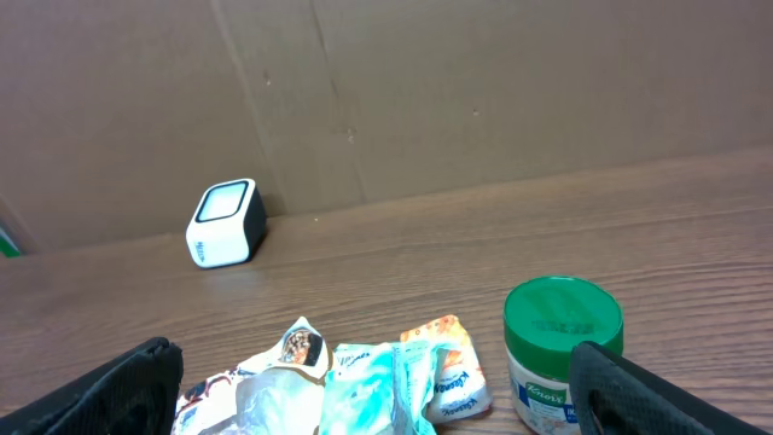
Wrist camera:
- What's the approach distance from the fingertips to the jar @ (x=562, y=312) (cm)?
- 11.3 centimetres.
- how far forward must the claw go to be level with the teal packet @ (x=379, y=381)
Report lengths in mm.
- 95 millimetres.
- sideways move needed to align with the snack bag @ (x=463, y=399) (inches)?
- Right 2.1 inches.
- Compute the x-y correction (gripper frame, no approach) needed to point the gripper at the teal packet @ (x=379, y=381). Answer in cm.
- Left 0.2 centimetres, down 11.1 centimetres.
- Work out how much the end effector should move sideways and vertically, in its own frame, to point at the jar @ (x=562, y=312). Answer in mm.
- Right 104 millimetres, down 75 millimetres.
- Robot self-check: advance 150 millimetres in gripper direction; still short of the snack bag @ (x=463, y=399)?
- No.
